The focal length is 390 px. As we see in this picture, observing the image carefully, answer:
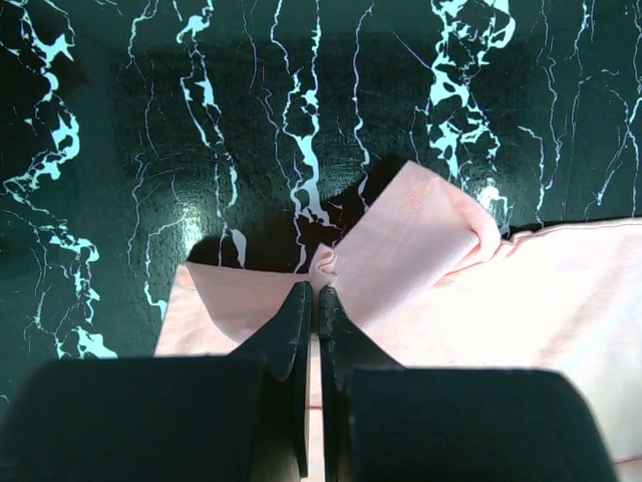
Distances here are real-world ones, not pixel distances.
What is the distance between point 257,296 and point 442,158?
0.161m

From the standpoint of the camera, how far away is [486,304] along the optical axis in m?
0.299

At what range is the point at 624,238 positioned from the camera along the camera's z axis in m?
0.303

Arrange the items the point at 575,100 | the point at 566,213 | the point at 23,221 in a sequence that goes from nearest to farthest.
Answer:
the point at 23,221
the point at 575,100
the point at 566,213

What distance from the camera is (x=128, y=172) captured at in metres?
0.250

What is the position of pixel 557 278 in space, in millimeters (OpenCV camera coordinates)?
(185, 27, 305)

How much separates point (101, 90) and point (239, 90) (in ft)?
0.272

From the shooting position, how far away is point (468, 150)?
0.273 metres

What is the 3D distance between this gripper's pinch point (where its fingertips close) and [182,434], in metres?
0.111

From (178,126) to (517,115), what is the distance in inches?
9.03

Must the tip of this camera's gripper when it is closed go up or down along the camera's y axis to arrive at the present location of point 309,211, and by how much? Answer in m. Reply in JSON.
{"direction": "up", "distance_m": 0.042}

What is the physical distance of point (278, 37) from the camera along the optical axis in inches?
9.50

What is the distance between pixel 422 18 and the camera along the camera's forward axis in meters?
0.249

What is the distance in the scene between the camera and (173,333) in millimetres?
275

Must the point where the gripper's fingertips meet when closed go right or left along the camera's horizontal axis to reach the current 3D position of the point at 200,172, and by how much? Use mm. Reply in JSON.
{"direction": "left", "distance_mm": 78}

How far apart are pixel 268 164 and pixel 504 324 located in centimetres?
21.9

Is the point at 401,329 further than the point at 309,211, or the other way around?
the point at 401,329

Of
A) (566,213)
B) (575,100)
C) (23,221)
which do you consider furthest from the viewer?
(566,213)

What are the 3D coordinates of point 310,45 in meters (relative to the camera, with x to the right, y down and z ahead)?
(-0.008, -0.125, 0.245)

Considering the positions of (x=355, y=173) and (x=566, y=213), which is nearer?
(x=355, y=173)

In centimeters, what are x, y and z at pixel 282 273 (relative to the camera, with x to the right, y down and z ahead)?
(-2.8, 2.0, 27.8)

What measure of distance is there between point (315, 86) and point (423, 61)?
7.3 cm

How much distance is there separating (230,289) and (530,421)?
0.815 feet

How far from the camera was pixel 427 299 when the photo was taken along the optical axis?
29.5 centimetres

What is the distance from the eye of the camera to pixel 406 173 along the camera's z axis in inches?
9.78

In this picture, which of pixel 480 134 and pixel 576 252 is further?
pixel 576 252

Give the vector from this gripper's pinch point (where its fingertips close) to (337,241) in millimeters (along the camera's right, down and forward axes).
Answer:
(12, -22, 126)
